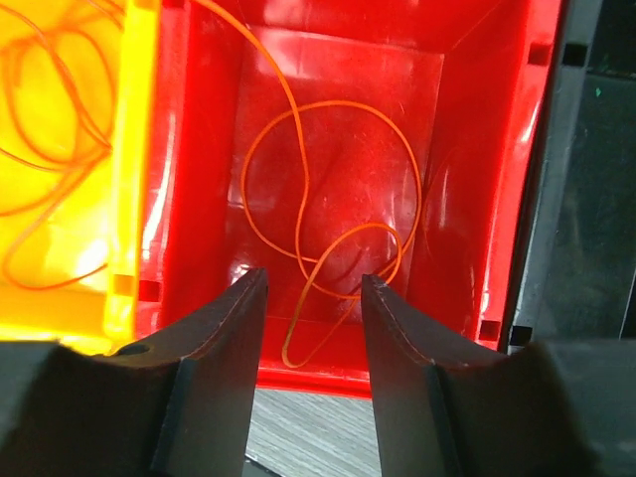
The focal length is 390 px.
What distance separates the spot at pixel (103, 207) from the camera in inches? A rough figure will do.
Roughly 8 in from the viewpoint.

What is the direct line distance between the spot at pixel (401, 275) and the spot at pixel (103, 207) in inches? A rough figure will do.
It's about 6 in.

How far into the scene is the spot at pixel (401, 275), counting from the camera in inches? A rough figure will do.
It's roughly 8 in from the lens.

Need to know the nearer one: the spot at pixel (432, 99) or the spot at pixel (255, 319).
The spot at pixel (255, 319) is nearer.

